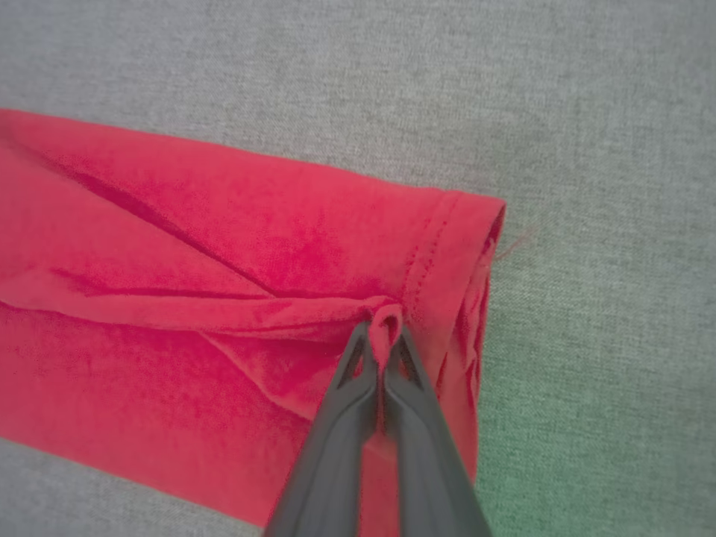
**Question:** what depth is the surface at (384,99) at
Give it in millimetres. No need to be exact.
**Answer:** 133 millimeters

**Question:** what depth is the surface at (388,44) at
Give it in millimetres. No need to be exact.
**Answer:** 137 millimeters

**Question:** what depth is the surface at (679,167) at
Give it in millimetres. No need to be exact.
**Answer:** 114 millimeters

**Question:** what depth is the surface at (585,218) at
Give it in millimetres. No need to be exact.
**Answer:** 115 millimeters

